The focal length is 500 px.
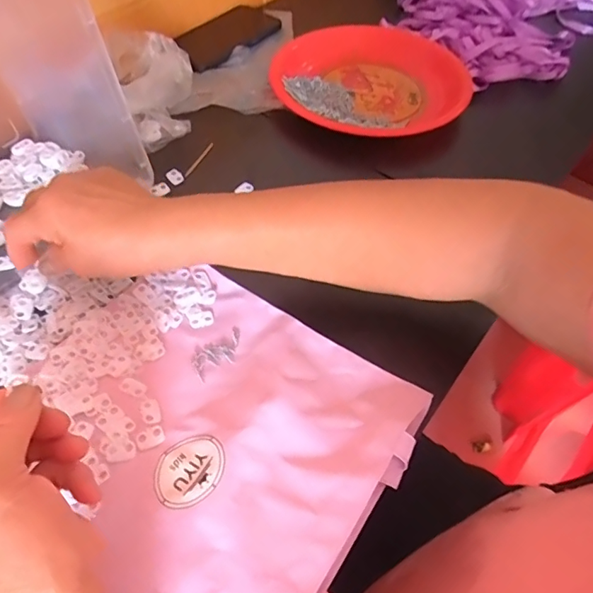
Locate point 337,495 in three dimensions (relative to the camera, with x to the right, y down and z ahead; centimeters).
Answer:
(2.4, 11.7, 29.5)

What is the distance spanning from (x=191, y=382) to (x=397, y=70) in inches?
19.11

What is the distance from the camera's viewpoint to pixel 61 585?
0.675 feet

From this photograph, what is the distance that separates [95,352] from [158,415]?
7.0cm

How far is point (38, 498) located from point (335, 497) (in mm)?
158

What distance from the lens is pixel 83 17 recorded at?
1.225 ft

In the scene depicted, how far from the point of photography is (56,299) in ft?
1.292

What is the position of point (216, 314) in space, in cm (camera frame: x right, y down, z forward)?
(-6.4, 1.4, 39.8)

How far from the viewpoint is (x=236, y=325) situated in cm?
39.2

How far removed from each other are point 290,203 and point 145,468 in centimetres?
19.4

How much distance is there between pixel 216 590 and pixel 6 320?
9.91 inches

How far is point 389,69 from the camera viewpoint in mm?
626

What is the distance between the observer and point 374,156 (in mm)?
548

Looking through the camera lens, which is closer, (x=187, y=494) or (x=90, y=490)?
(x=90, y=490)

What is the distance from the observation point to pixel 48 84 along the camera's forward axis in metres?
0.459

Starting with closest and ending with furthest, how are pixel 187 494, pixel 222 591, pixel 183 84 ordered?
pixel 222 591, pixel 187 494, pixel 183 84

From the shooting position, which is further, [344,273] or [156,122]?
[156,122]

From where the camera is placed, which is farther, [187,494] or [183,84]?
[183,84]

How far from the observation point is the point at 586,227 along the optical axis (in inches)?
12.00

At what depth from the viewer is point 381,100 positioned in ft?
1.927

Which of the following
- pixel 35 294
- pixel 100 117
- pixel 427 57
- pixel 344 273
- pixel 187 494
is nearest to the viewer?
pixel 187 494

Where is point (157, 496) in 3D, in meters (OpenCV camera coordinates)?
(-0.086, 0.123, 0.307)

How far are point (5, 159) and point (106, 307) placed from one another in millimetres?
224
